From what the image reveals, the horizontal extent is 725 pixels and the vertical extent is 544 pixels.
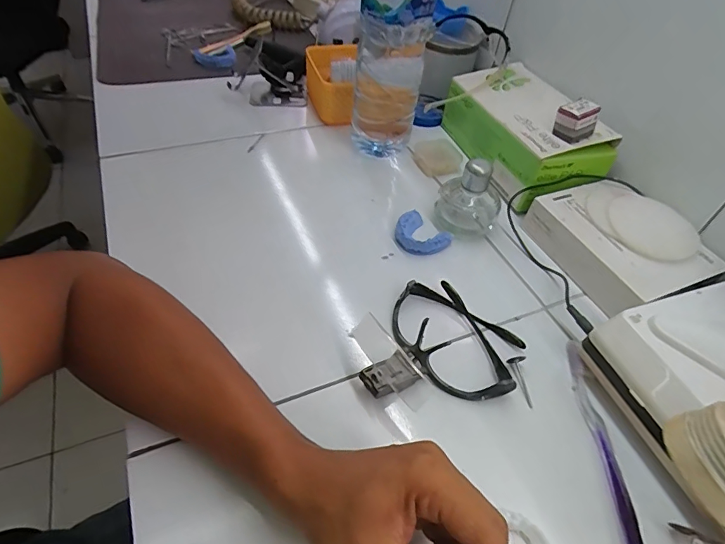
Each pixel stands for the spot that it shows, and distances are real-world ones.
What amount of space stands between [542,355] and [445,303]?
0.103 m

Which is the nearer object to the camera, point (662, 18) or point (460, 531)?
point (460, 531)

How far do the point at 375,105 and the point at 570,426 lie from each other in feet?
1.488

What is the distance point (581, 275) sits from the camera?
18.71 inches

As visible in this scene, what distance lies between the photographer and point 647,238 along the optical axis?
1.538 feet

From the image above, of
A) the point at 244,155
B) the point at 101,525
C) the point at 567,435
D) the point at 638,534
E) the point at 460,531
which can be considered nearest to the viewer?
the point at 460,531

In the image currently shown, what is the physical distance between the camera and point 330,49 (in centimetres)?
73.4

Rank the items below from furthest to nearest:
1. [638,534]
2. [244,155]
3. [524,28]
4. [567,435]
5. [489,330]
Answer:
[524,28]
[244,155]
[489,330]
[567,435]
[638,534]

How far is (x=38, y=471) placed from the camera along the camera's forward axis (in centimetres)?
105.8

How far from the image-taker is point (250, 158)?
0.633 m

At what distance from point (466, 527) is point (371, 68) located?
511 mm

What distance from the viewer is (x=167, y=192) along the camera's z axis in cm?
66.0

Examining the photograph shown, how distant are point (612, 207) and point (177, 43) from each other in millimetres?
786

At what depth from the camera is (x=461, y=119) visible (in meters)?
0.638

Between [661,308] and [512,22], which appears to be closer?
[661,308]

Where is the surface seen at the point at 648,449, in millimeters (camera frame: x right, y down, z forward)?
(226, 140, 347)

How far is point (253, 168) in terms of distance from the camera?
25.45 inches

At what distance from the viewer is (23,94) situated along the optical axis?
1.954 m

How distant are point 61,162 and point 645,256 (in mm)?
2127

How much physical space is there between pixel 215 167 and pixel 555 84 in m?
0.600

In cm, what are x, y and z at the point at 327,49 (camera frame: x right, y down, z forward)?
(-5.8, -37.1, 73.1)

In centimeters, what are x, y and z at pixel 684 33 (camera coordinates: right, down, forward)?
(52.7, -39.1, 71.9)

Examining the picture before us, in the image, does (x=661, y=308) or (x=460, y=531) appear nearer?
(x=460, y=531)
